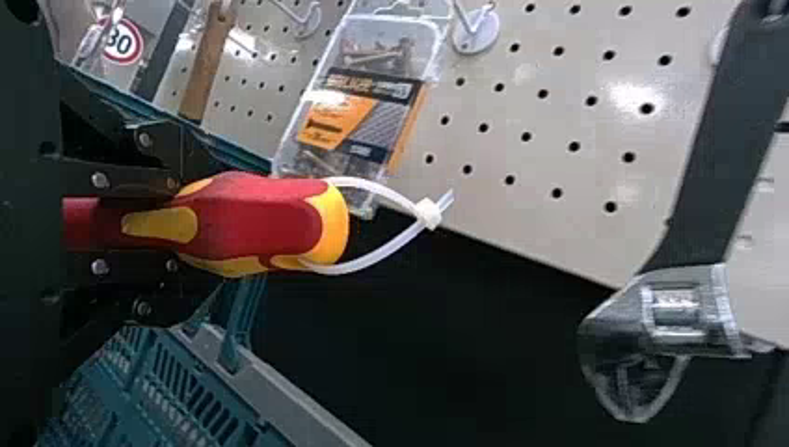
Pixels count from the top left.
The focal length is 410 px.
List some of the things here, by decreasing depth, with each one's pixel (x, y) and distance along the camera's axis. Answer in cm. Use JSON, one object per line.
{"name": "white pegboard hook", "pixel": [309, 23], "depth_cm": 36.8}
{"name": "brown wooden handle", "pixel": [209, 56], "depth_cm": 30.7}
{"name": "white pegboard hook", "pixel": [479, 30], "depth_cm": 27.8}

